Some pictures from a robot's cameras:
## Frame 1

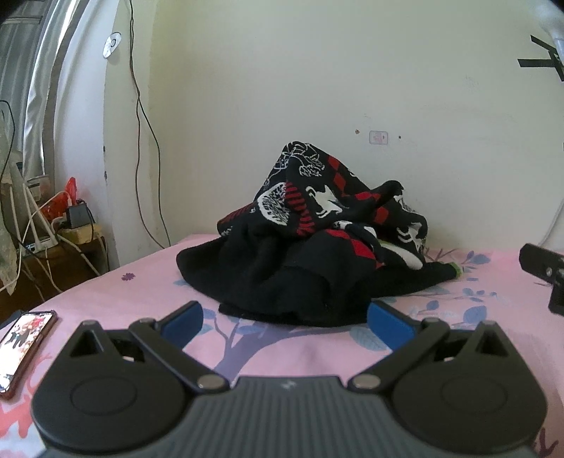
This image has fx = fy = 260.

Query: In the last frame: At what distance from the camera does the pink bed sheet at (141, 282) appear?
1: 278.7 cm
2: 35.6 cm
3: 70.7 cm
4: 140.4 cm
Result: 2
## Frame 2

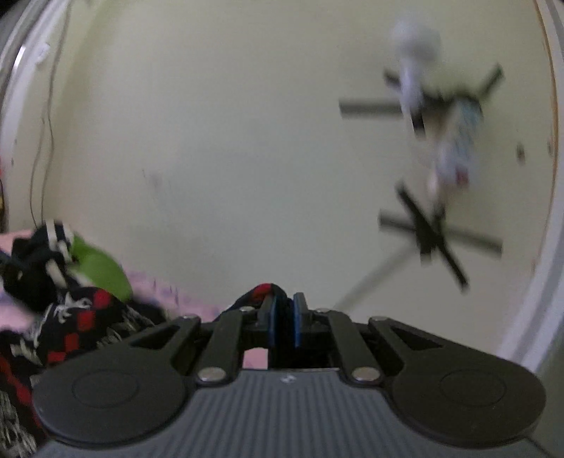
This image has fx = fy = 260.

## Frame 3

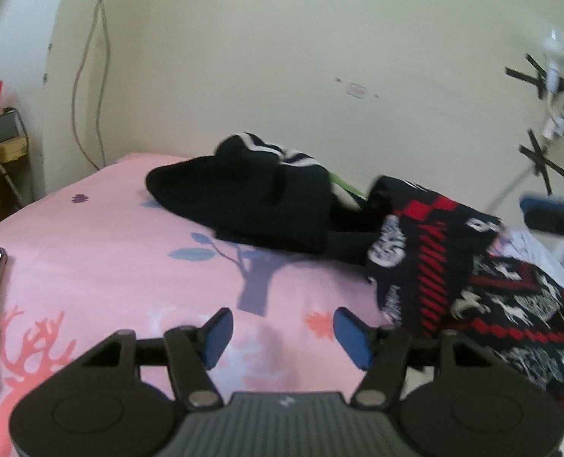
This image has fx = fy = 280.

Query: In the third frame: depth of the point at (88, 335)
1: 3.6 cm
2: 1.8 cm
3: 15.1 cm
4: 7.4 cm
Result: 3
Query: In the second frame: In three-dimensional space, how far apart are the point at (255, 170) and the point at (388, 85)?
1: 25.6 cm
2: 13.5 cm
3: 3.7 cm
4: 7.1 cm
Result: 1
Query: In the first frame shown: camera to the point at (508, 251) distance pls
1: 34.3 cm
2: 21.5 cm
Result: 1
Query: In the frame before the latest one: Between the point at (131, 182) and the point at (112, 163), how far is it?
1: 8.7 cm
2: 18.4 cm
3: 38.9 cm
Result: 1
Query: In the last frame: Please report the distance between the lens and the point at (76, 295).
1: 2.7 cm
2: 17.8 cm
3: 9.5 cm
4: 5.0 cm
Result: 2
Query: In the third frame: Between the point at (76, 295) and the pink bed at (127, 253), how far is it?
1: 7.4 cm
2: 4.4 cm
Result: 1
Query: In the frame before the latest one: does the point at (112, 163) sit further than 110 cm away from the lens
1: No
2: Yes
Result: 1
